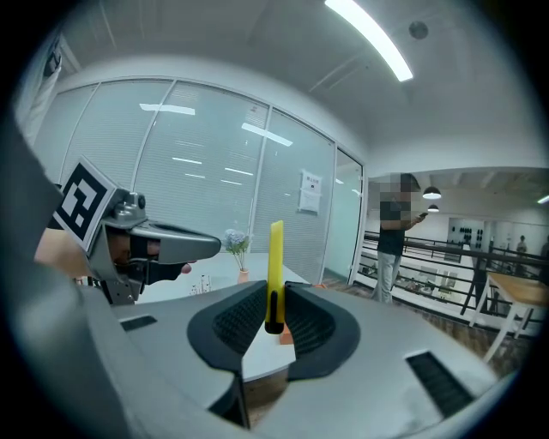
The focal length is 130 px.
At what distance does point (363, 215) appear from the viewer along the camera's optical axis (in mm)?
2203

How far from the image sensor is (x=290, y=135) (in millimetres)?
1373

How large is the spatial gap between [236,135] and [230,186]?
0.51 meters

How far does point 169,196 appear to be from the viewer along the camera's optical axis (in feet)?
2.90

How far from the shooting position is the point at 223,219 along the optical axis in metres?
1.10

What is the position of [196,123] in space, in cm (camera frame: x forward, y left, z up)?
(92.0, 71.2, 86.2)

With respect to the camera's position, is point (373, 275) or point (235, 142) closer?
point (235, 142)

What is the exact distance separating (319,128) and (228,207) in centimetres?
162.5

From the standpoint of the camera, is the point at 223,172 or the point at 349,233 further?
the point at 349,233

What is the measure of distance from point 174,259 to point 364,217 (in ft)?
9.13

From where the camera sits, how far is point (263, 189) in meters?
1.27

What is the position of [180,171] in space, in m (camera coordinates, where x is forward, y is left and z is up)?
(0.910, 0.790, 0.388)

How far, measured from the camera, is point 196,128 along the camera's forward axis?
0.93 meters

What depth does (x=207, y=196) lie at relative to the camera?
102.7 centimetres

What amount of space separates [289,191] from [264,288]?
1.36 metres

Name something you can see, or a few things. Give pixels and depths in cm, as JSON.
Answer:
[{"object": "utility knife", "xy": [275, 258], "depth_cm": 11.9}]

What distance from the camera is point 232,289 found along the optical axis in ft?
0.28

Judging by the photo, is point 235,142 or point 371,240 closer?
point 235,142
